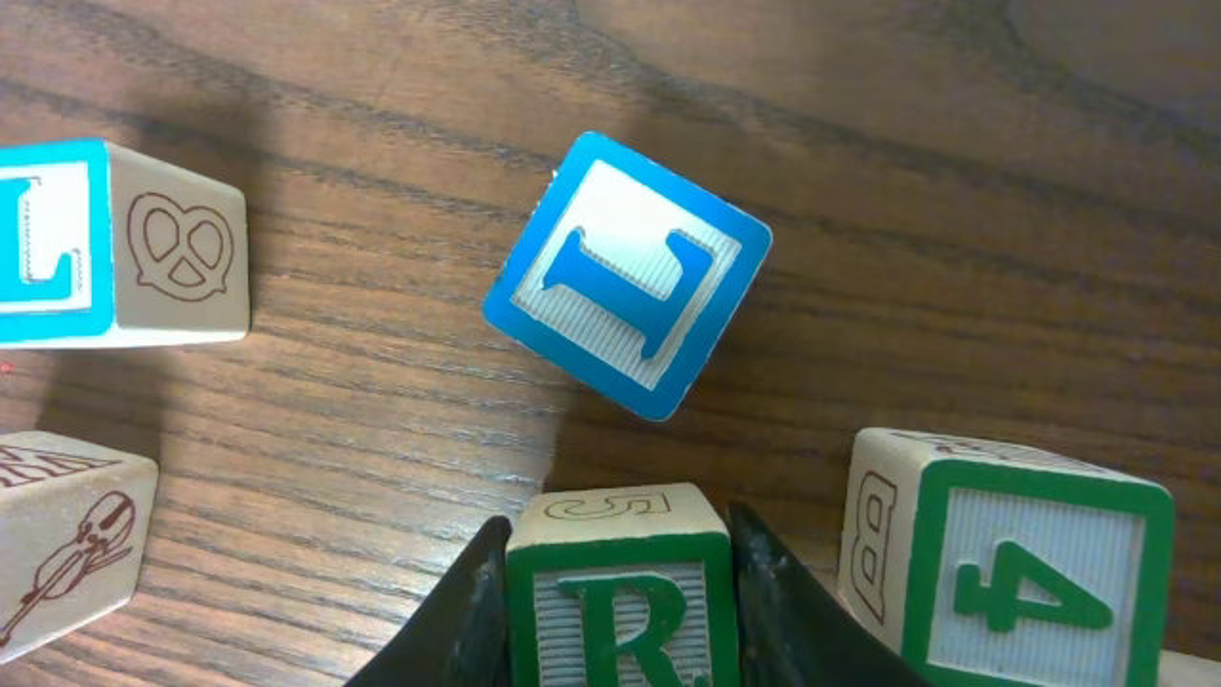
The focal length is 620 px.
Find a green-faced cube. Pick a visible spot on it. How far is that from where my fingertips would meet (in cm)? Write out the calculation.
Where the fingertips would meet: at (603, 568), depth ≈ 9.5 cm
Green-faced cube: at (620, 565), depth ≈ 8.0 cm
Ahead = object depth − fingertip depth = 8.0 − 9.5 = -1.5 cm
Right of the fingertips ≈ 0.2 cm
Down from the fingertips ≈ -0.6 cm
Distance = √(ahead² + right² + down²) = √((-1.5)² + 0.2² + (-0.6)²) = 1.6 cm
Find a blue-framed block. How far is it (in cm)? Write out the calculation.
Pixel: (579, 270)
Edge pixels: (570, 373), (682, 178)
Size in pixels = √((682 − 570)² + (373 − 178)²) = 225 px
True size ≈ 3.1 cm
Depth = focal length × true size / size in pixels = 620 × 3.1 / 225 = 8.5 cm
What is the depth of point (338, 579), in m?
0.119
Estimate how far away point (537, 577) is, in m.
0.080
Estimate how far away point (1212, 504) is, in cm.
10.3
